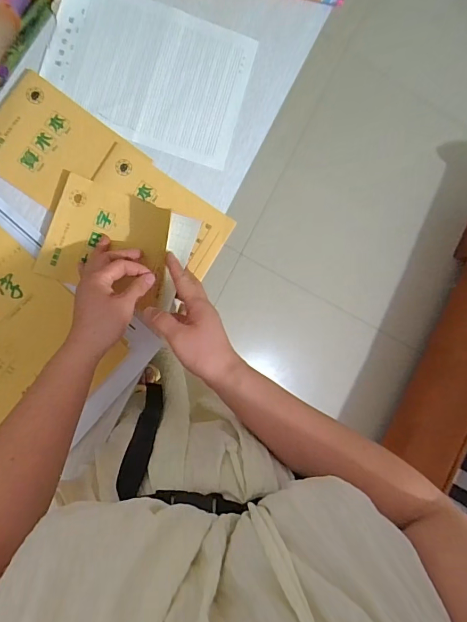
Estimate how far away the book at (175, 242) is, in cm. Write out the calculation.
Edge pixels: (66, 180), (197, 236)
Physical size ≈ 17.2 cm
Size in the image = √((197 − 66)² + (236 − 180)²) = 142 px
Focal length ≈ 400 px
Depth = focal length × physical size / size in the image = 400 × 17.2 / 142 = 48.5 cm
